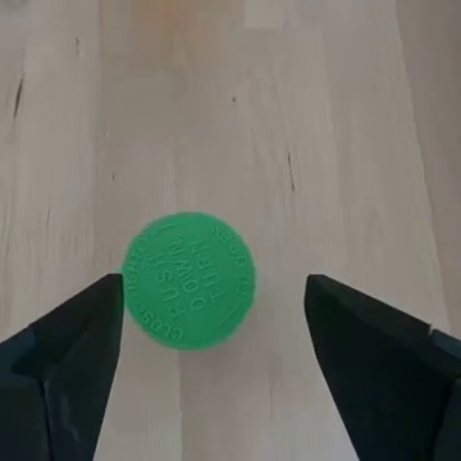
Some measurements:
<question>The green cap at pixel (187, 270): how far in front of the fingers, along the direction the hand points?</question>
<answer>2.1 cm</answer>
